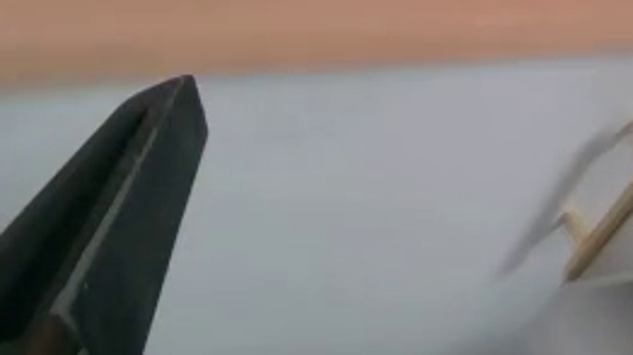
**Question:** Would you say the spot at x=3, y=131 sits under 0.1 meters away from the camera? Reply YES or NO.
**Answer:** NO

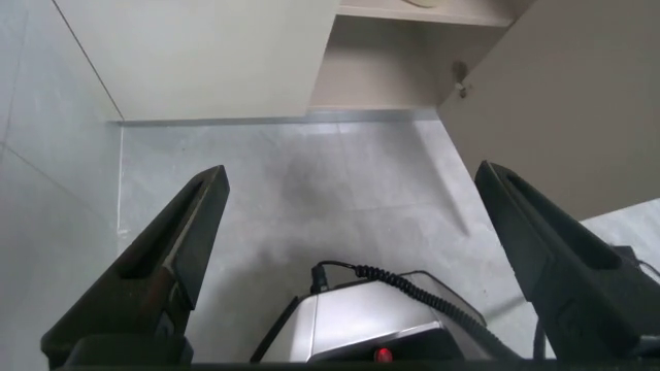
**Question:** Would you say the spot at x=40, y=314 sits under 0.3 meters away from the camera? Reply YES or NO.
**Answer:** NO

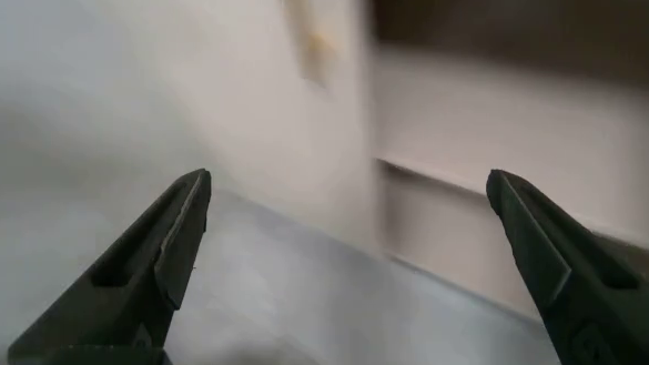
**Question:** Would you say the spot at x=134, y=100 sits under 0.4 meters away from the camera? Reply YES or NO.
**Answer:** NO

